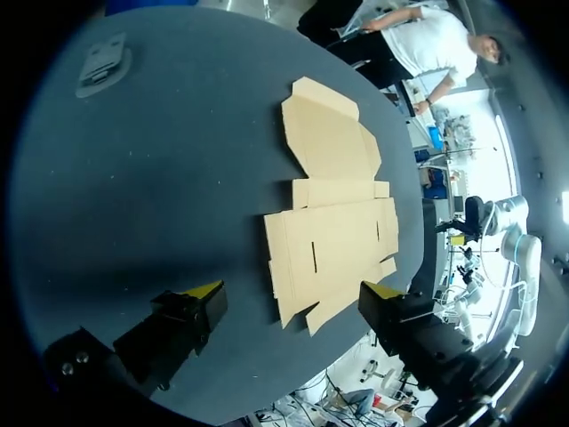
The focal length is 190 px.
- Work out how far the surface at (382, 221) is from the camera's viewpoint. Report lengths in meters. Digits only.
= 0.387
- Give an estimate of the distance between the surface at (420, 165) and the surface at (258, 366). Report lengths in meters. Digits only.
= 4.200
- How far do you reckon the surface at (318, 192) is from the surface at (232, 190)? Report lengths in meters. Digits only.
= 0.126
- Does the surface at (258, 366) lie beyond 0.08 meters of the camera? (Y/N)
= Y
- I'm trying to figure out if the surface at (318, 192) or the surface at (232, 307) is closer to the camera. Which?
= surface at (232, 307)
